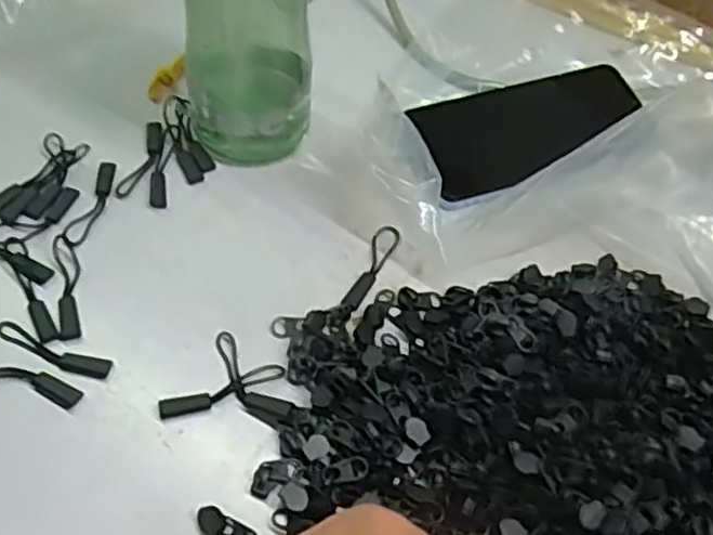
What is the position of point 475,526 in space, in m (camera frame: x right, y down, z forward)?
(0.051, 0.110, 0.316)

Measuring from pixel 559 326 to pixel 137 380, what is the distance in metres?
0.21

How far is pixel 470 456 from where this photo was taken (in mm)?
338

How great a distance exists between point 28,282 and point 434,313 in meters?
0.21

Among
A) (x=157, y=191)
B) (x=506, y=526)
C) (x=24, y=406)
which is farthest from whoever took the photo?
(x=157, y=191)

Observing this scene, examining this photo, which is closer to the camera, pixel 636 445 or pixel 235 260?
pixel 636 445

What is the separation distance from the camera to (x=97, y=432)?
34.5 centimetres

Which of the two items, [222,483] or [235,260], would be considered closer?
[222,483]

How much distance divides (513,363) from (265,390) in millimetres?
121

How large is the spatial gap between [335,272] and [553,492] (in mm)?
161

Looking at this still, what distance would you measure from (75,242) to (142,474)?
0.14 metres

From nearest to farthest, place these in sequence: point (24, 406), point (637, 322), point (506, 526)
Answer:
point (506, 526)
point (24, 406)
point (637, 322)

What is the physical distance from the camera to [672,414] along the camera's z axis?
1.140ft

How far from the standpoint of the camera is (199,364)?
14.48 inches

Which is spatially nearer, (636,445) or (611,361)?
(636,445)

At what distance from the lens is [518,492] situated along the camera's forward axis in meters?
0.32

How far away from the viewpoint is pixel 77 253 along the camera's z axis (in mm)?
400

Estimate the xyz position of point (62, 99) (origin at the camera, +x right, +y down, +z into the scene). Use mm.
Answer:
(-187, -107, 480)

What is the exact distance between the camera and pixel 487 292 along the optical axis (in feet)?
1.30

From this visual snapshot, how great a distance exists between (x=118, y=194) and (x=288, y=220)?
0.10m

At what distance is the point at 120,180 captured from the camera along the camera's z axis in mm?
432

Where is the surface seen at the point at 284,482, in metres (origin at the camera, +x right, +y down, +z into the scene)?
(-0.032, 0.095, 0.330)

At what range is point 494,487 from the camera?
323 mm
